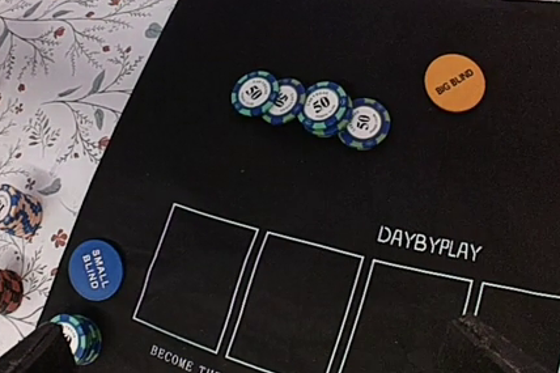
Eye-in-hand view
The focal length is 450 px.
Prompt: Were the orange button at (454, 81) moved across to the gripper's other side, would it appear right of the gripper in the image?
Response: No.

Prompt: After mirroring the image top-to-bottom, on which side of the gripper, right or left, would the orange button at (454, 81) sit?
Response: Right.

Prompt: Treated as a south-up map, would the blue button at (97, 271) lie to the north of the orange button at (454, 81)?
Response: Yes.

